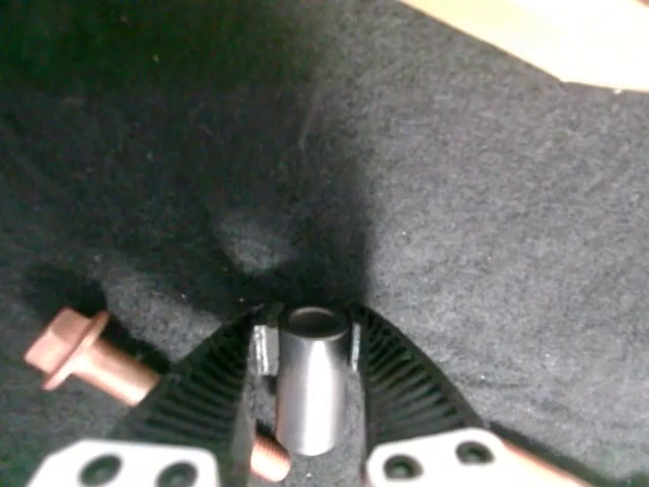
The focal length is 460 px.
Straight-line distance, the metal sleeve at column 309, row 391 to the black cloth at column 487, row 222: 0.070 m.
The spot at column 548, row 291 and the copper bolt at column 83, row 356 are 0.141 m apart.
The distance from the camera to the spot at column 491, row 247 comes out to 0.138 m.
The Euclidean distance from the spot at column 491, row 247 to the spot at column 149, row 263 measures 0.105 m.
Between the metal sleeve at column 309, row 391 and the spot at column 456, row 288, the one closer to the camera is the metal sleeve at column 309, row 391.
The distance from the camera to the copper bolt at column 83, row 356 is 0.136 m.
